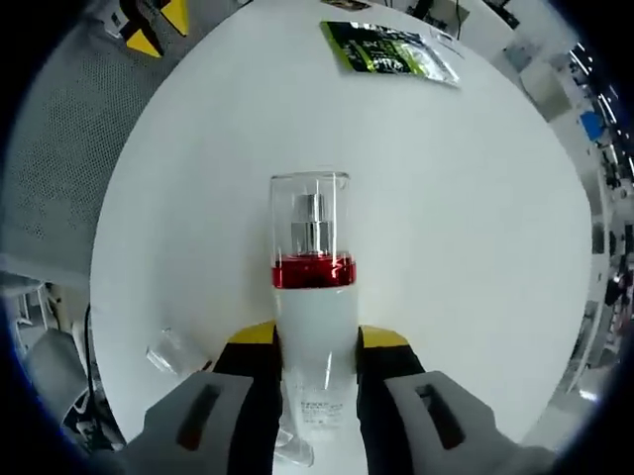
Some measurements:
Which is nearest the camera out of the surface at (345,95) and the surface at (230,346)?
the surface at (230,346)
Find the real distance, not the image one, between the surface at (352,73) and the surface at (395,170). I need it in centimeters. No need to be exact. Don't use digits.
ten centimetres
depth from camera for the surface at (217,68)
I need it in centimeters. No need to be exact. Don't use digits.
fourteen centimetres
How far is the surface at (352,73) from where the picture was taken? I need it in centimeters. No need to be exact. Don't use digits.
fifteen centimetres
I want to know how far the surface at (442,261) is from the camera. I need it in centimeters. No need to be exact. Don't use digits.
fourteen centimetres
